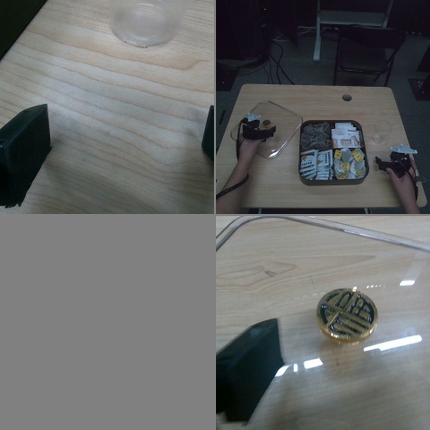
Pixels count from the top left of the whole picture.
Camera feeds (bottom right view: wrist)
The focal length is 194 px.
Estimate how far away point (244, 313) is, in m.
0.133
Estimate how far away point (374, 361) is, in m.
0.126
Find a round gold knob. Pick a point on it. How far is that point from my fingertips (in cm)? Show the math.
Where the fingertips would meet: at (362, 336), depth ≈ 11.4 cm
Round gold knob: at (347, 313), depth ≈ 10.3 cm
Ahead = object depth − fingertip depth = 10.3 − 11.4 = -1.1 cm
Right of the fingertips ≈ -0.9 cm
Down from the fingertips ≈ -1.3 cm
Straight-line distance = √(ahead² + right² + down²) = √((-1.1)² + (-0.9)² + (-1.3)²) = 1.9 cm
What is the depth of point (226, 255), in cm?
16.0
